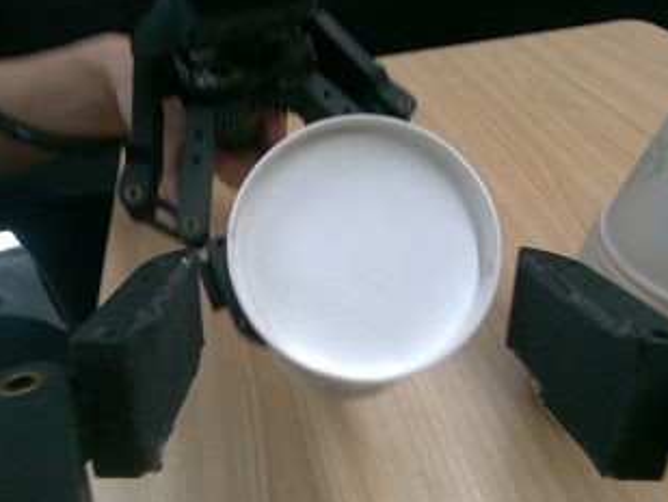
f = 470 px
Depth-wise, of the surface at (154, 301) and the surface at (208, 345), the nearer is the surface at (154, 301).
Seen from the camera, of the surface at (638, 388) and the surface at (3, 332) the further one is the surface at (3, 332).
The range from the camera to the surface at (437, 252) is 103 mm.
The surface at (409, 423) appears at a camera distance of 225 mm.
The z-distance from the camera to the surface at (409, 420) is 226 mm.
